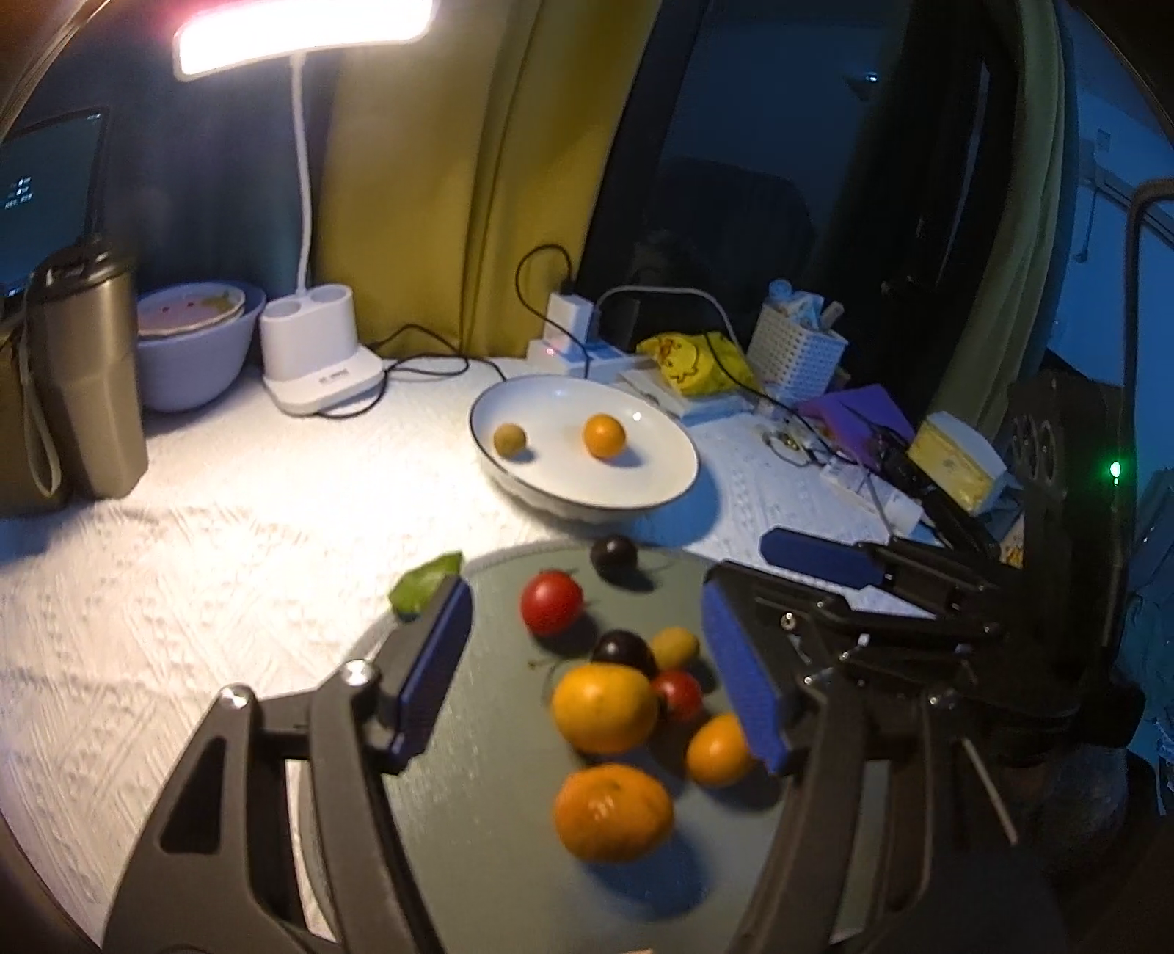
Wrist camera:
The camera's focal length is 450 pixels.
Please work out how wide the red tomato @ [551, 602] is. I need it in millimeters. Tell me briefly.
Measured across, the red tomato @ [551, 602] comes to 33mm.

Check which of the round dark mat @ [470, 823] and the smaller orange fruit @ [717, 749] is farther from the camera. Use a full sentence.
Between the round dark mat @ [470, 823] and the smaller orange fruit @ [717, 749], the object deeper in the scene is the smaller orange fruit.

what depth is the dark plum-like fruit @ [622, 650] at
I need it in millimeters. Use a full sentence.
From where the picture was taken, the dark plum-like fruit @ [622, 650] is about 197mm away.

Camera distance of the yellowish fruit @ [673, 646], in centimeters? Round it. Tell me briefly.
The depth of the yellowish fruit @ [673, 646] is 21cm.

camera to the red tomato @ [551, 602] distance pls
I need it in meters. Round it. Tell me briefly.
The red tomato @ [551, 602] appears at a camera distance of 0.21m.

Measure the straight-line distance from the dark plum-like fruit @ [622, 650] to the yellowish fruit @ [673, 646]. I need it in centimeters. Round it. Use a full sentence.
In the real scene, the dark plum-like fruit @ [622, 650] and the yellowish fruit @ [673, 646] are separated by 3cm, point to point.

